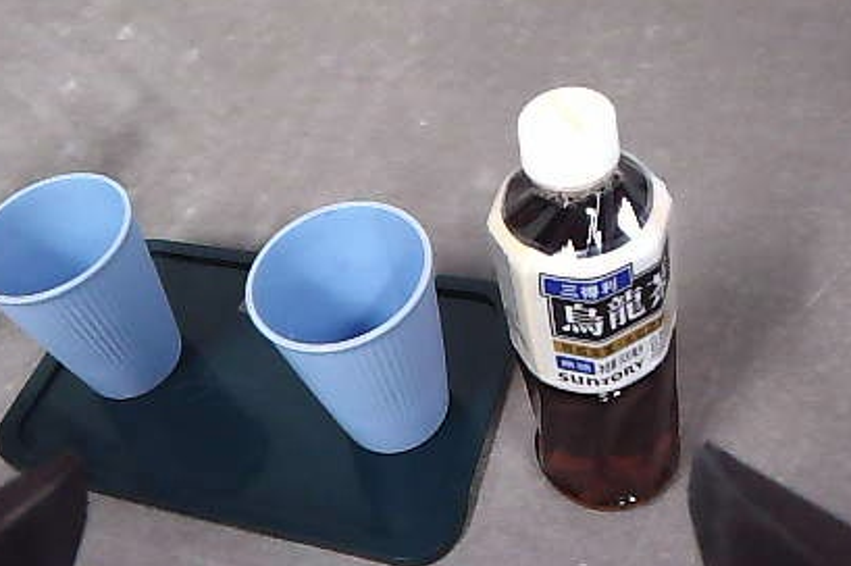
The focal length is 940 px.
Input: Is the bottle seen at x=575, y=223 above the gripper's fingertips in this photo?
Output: Yes.
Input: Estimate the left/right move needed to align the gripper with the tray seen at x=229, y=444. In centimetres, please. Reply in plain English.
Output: The lateral move that lines the hand up with the tray is 8.1 cm to the left.
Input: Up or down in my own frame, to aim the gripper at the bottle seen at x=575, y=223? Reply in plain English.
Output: To aim directly at the bottle seen at x=575, y=223, the end effector must shift, in its own frame, down.
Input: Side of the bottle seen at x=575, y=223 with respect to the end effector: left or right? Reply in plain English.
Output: In the photo, the bottle seen at x=575, y=223 is found to the right of the gripper.
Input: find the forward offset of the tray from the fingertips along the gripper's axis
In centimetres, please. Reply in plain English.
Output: Measured along the approach axis, the fingertips are short of the tray by 30.9 cm.
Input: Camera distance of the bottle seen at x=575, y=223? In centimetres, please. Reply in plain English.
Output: From the viewpoint of this photo, the bottle seen at x=575, y=223 is 30.0 cm away.
